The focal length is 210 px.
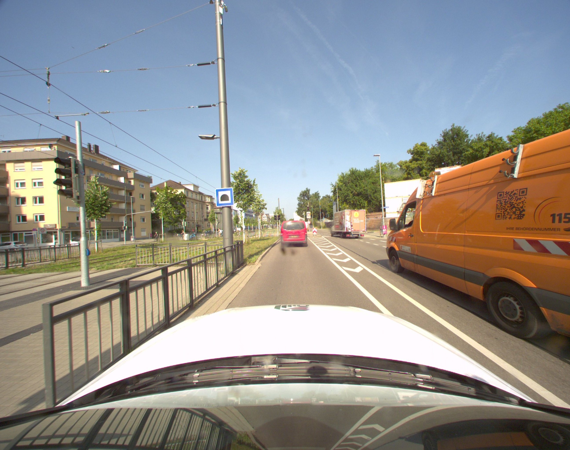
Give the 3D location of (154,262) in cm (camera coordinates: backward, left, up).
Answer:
(-1013, 637, -182)

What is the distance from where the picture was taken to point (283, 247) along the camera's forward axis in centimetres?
1474

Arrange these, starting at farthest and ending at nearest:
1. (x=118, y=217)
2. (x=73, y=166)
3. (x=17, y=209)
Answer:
(x=118, y=217) → (x=17, y=209) → (x=73, y=166)

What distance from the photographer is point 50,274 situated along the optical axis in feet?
27.0

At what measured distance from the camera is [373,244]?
49.8 ft

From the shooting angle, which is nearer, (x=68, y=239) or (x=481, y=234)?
(x=481, y=234)

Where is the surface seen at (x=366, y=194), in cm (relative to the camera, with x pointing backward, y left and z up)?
(-5476, -1977, 741)

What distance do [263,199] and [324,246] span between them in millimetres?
13413

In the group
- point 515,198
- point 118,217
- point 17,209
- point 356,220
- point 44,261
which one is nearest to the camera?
point 515,198

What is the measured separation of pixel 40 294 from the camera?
17.3 feet

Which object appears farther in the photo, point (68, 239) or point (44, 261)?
point (68, 239)

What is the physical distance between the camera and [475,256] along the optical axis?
338 centimetres

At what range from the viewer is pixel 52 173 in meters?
34.0

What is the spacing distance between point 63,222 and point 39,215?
12.0 ft

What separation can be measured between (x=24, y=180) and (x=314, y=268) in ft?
169

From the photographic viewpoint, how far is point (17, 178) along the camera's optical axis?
34.1 metres

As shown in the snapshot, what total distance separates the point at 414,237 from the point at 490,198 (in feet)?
7.19

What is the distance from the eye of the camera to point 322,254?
1067 cm

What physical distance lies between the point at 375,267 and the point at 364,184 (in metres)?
50.9

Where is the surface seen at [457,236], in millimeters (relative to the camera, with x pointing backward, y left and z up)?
(-3791, -2993, -229)

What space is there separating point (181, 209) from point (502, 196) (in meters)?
64.5

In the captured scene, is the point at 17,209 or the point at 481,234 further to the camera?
the point at 17,209

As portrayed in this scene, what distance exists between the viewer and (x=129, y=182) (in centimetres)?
4857
